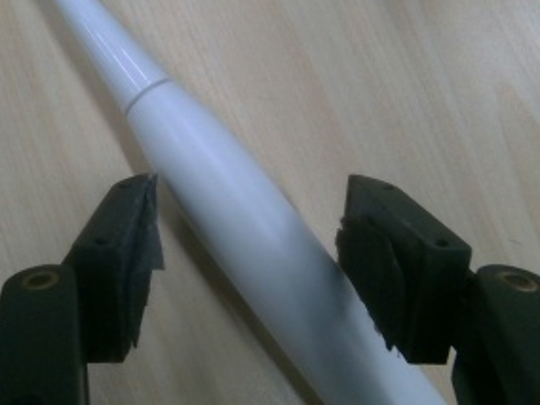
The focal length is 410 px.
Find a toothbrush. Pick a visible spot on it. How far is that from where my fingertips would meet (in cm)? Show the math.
Where the fingertips would meet: at (244, 200), depth ~ 11.2 cm
Toothbrush: at (267, 251), depth ~ 8.9 cm
Ahead = object depth - fingertip depth = 8.9 - 11.2 = -2.3 cm
Right of the fingertips ~ 0.3 cm
Down from the fingertips ~ 1.0 cm
Distance = sqrt(ahead**2 + right**2 + down**2) = sqrt((-2.3)**2 + 0.3**2 + 1.0**2) = 2.5 cm
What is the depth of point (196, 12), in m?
0.135
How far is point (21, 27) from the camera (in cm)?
12.5
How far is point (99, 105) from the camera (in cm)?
12.5
